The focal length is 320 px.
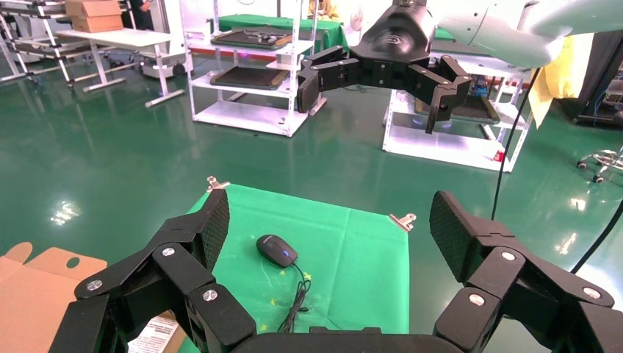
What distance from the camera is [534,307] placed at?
9.8 centimetres

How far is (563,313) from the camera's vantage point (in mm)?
92

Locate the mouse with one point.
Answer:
[277, 251]

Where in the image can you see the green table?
(367, 251)

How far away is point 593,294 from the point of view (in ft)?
0.294

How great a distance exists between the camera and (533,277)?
102mm

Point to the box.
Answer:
(37, 294)

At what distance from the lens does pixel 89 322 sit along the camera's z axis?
0.077 metres

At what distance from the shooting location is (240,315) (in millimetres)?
79
